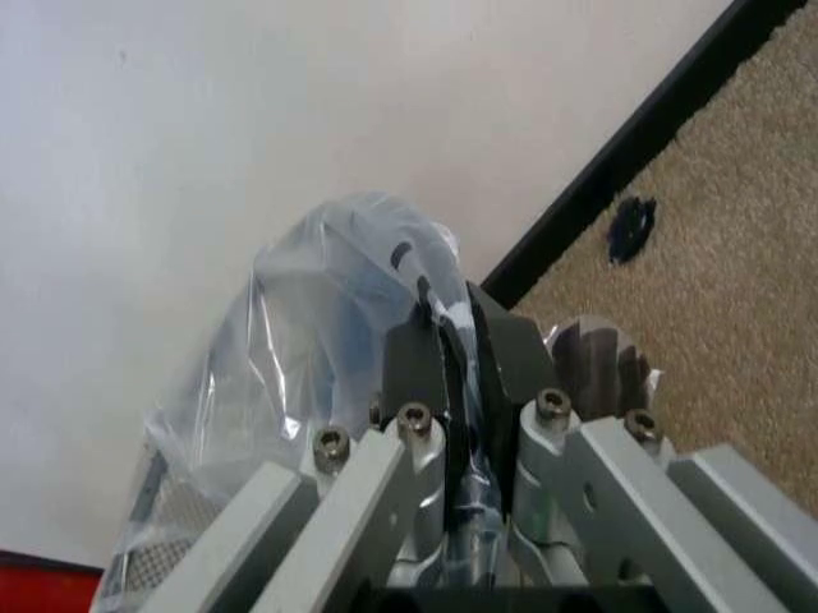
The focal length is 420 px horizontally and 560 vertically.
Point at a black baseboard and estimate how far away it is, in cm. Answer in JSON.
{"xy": [743, 28], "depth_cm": 37.3}
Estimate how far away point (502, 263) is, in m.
0.484
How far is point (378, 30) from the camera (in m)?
0.345
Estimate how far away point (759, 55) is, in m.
0.382
